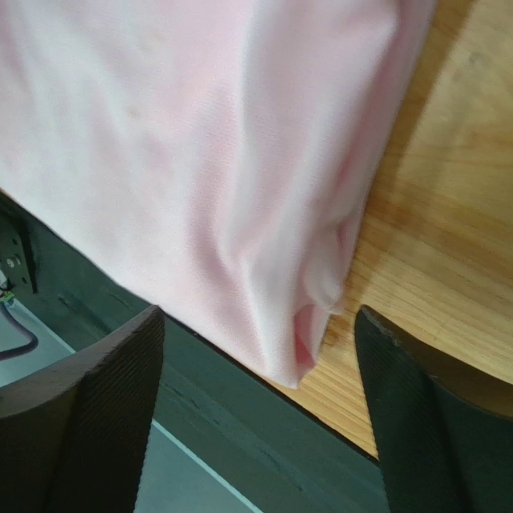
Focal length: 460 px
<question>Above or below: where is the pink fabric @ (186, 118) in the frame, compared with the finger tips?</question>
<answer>above</answer>
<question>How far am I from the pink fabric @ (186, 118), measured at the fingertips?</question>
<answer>3.6 inches</answer>
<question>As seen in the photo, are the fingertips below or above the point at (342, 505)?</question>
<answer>above</answer>
